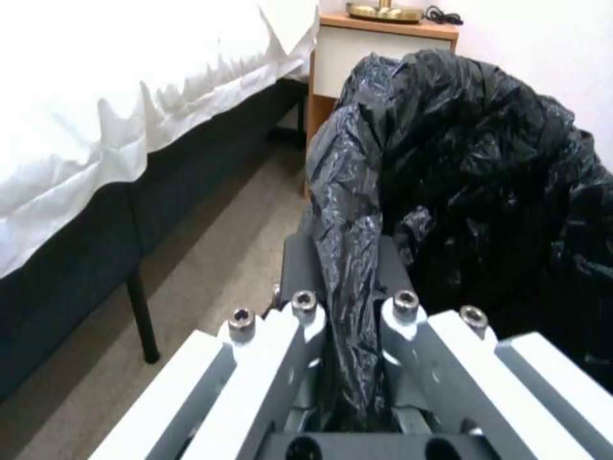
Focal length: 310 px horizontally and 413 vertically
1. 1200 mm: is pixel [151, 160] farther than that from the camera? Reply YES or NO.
NO
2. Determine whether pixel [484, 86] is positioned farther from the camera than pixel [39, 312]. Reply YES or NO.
NO
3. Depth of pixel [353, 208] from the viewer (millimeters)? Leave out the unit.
103
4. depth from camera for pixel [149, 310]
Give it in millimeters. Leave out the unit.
715
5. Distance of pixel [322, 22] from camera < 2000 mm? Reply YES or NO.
YES
